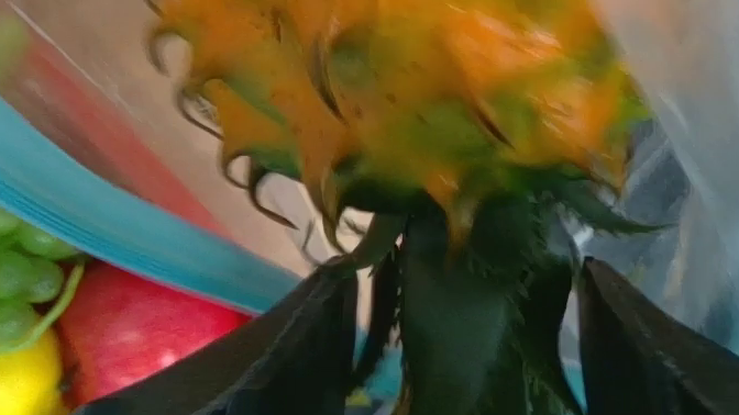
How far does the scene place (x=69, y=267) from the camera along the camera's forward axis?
31.9cm

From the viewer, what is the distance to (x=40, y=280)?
11.91 inches

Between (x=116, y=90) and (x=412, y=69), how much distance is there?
27.8 cm

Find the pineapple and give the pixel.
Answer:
(387, 60)

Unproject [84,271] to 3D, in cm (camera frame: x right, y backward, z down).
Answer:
(-11.9, -32.4, 2.7)

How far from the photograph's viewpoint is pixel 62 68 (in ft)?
1.155

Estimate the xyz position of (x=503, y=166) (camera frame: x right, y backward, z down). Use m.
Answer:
(0.024, -0.123, -0.007)

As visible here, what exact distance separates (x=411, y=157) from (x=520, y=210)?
0.022m

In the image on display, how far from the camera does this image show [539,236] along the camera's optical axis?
126 millimetres

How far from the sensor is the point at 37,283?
302 mm

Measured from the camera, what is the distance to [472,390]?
0.126 m

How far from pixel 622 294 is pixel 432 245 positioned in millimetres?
35

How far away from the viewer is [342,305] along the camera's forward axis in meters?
0.124

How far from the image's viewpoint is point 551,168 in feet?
0.399

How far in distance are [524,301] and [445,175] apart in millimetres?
27
